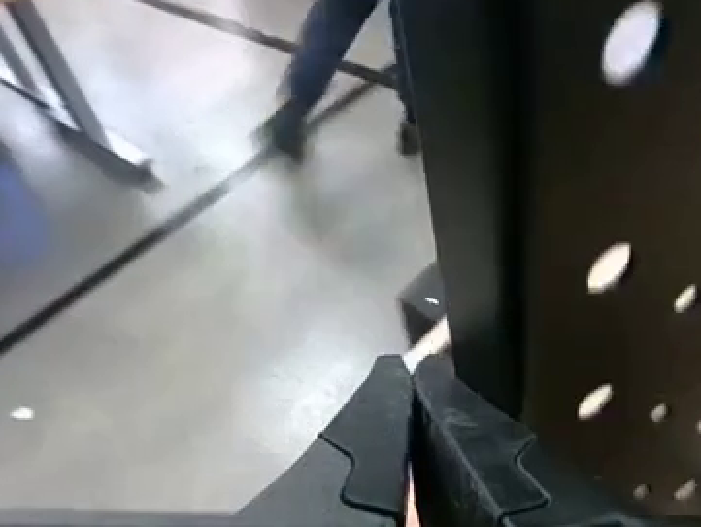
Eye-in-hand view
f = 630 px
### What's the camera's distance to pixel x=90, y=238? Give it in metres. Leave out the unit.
2.099

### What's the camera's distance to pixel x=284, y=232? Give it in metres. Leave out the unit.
1.926

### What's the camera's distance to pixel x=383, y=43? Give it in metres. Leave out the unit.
2.608

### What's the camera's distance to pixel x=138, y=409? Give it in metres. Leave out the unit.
1.576

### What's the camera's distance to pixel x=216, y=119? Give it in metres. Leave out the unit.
2.458

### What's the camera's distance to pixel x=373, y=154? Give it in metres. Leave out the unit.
2.106

